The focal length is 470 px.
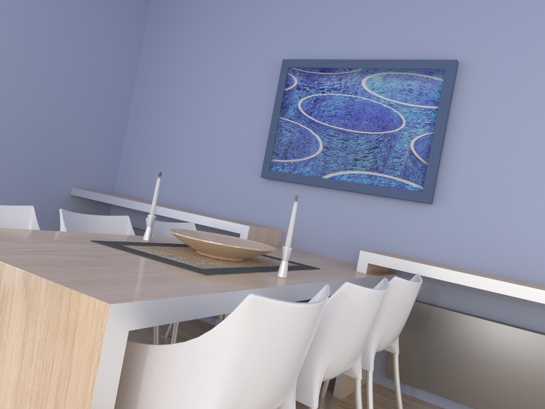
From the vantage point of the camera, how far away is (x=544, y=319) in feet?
8.57

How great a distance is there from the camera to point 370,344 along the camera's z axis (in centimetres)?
208

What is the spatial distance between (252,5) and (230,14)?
8.2 inches

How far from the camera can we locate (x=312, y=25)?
11.6ft

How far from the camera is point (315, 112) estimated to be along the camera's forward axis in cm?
336

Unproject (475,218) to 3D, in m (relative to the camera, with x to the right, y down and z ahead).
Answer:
(1.22, 0.08, 2.84)

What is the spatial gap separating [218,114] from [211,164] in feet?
1.37

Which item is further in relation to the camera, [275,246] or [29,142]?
[29,142]

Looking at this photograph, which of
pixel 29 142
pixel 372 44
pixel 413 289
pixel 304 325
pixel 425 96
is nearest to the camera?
pixel 304 325

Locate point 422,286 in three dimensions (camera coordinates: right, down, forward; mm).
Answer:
(936, 514, 2950)

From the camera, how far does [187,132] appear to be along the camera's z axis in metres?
4.03

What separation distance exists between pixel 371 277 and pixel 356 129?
111cm

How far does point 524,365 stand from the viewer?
8.42ft

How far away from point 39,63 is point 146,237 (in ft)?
7.04

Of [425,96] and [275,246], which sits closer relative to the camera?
[425,96]

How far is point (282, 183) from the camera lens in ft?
11.5

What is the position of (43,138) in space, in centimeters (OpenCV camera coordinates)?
(-180, -52, 371)

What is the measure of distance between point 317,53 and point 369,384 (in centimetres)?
238

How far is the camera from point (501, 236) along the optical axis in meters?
2.76

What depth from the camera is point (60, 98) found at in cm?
378

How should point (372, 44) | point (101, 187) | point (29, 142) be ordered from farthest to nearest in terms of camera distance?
point (101, 187) → point (29, 142) → point (372, 44)

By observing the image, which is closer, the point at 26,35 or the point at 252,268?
the point at 252,268

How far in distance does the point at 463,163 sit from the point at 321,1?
1.62m
